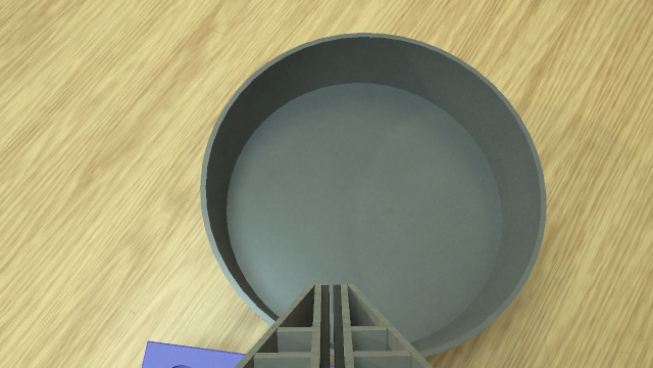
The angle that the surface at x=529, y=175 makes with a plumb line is 3°.
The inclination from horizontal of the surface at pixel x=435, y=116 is 0°.
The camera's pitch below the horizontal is 70°.
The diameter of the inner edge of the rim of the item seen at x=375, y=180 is 142 millimetres.
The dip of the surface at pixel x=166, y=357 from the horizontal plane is 0°.
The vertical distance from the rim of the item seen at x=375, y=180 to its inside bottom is 35 millimetres.
